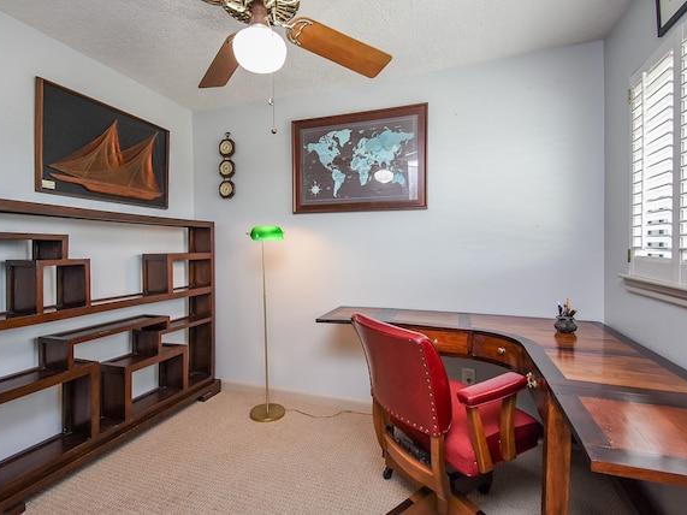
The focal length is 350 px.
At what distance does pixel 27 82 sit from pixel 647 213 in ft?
10.6

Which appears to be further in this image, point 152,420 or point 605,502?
point 152,420

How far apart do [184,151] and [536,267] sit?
2.91 metres

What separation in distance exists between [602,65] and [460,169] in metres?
0.96

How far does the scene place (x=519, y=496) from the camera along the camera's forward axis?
5.80ft

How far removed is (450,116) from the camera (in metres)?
2.42

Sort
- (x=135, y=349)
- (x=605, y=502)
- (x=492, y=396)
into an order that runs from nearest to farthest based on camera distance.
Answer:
(x=492, y=396)
(x=605, y=502)
(x=135, y=349)

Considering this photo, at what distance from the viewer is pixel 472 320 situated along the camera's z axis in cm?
214

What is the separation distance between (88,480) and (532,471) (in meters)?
2.42

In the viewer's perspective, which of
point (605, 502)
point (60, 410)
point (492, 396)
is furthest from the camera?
point (60, 410)

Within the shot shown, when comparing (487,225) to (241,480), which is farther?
(487,225)

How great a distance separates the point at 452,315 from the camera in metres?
2.28

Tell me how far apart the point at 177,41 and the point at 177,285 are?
71.5 inches

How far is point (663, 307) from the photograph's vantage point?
4.90 ft

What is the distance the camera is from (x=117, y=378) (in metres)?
2.16

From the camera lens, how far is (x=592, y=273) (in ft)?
7.12

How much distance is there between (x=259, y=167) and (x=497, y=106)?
6.00 ft

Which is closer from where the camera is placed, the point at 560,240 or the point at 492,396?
the point at 492,396

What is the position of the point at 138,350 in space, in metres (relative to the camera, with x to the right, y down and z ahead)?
(-1.49, 0.68, 2.49)

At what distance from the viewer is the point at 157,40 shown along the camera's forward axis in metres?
2.00

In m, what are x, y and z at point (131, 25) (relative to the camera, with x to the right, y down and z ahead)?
(-1.16, -1.27, 1.87)

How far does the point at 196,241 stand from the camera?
2987 mm

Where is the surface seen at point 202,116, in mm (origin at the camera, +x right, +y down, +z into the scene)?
(-1261, -1262, 3074)
